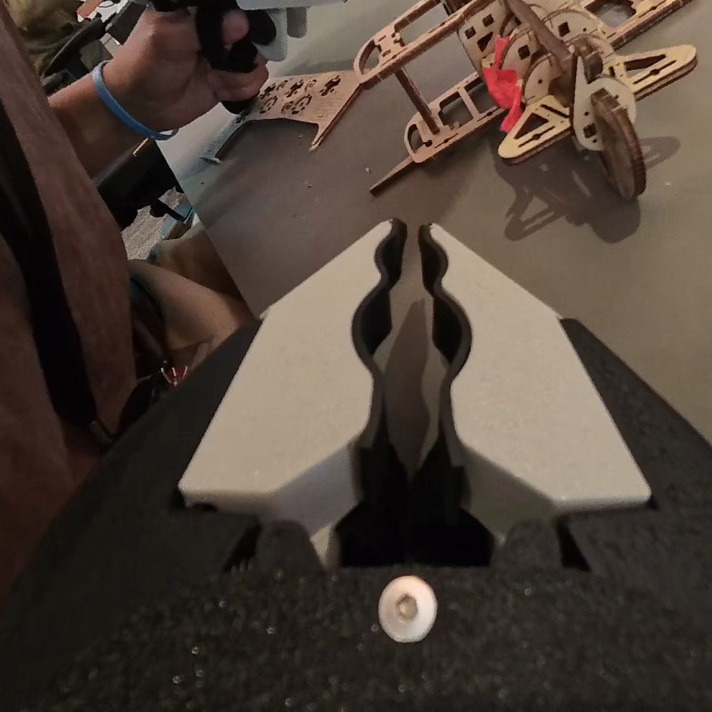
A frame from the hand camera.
1. From where the camera sits, does the spot at pixel (30, 286) lie nearer than the spot at pixel (548, 480)?
No.
2. Find the difference in distance from the camera, the spot at pixel (167, 25) versus the spot at pixel (383, 70). [metres]
By about 0.131 meters.
3. Need depth of the spot at pixel (426, 382) from the camera. [metres]
That's 0.160 meters.
4. Please tell me whether the spot at pixel (146, 75) or the spot at pixel (477, 162) is farther from the camera.
Probably the spot at pixel (146, 75).
5. How far is the spot at pixel (383, 70) to the spot at pixel (167, 25)? [metres]
roughly 0.215 meters
6. Find the distance between the spot at pixel (30, 286) and the spot at pixel (146, 75). [metres]
Around 0.211 meters.
